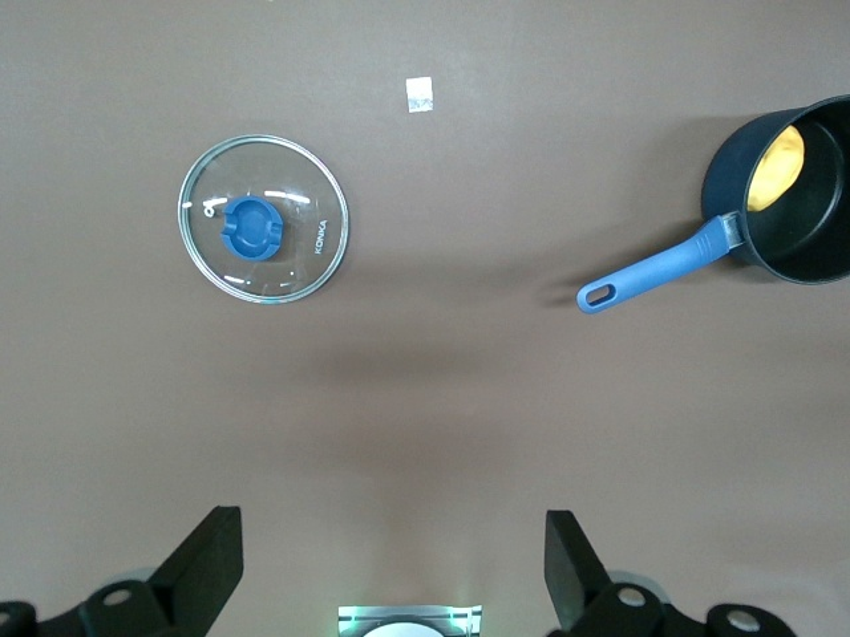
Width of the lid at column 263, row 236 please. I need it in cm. 17.1 centimeters
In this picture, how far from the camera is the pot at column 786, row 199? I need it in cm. 54.1 centimeters
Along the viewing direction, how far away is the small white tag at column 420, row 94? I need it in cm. 50.4 centimeters
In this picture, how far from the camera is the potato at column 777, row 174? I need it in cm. 50.0 centimeters
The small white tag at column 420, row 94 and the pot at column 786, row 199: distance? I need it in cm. 40.1 centimeters
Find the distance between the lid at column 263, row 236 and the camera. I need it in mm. 493 millimeters
